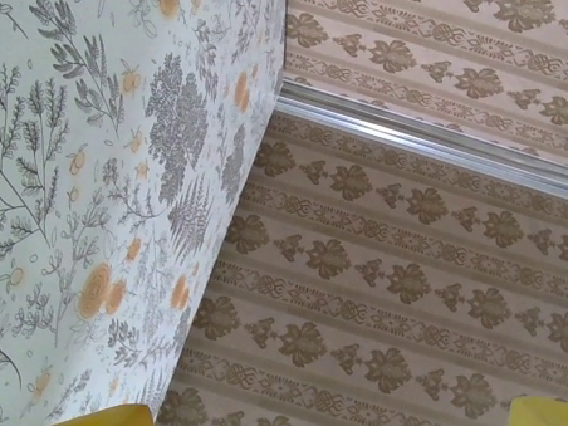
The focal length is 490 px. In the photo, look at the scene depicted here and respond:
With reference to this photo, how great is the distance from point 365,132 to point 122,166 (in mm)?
594

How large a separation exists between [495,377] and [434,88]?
458 mm

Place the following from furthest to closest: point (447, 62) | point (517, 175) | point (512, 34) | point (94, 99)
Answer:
point (517, 175)
point (447, 62)
point (512, 34)
point (94, 99)

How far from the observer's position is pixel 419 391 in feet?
2.306

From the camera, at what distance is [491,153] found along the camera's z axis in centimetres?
82.8

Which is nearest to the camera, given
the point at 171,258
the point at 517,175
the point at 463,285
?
the point at 171,258

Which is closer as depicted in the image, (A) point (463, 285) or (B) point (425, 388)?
(B) point (425, 388)

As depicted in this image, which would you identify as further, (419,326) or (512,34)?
(419,326)

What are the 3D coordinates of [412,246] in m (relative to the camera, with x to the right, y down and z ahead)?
(0.212, 0.056, 0.790)

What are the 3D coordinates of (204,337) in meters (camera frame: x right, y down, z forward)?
(-0.118, 0.185, 0.726)

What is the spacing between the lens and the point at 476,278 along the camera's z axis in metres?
0.772

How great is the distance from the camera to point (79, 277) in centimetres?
31.5

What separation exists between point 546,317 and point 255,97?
568 mm

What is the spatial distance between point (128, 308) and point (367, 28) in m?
0.505

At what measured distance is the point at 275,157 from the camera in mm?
847

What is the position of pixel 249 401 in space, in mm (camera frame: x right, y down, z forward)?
(-50, 271, 691)

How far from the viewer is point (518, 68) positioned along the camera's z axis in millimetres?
671

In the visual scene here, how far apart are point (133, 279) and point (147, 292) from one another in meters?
0.045

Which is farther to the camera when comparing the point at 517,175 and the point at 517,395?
the point at 517,175

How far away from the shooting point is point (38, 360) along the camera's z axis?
293 millimetres

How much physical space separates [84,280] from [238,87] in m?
0.306

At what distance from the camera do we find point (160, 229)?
44.0 centimetres

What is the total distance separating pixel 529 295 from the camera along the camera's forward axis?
0.763 m
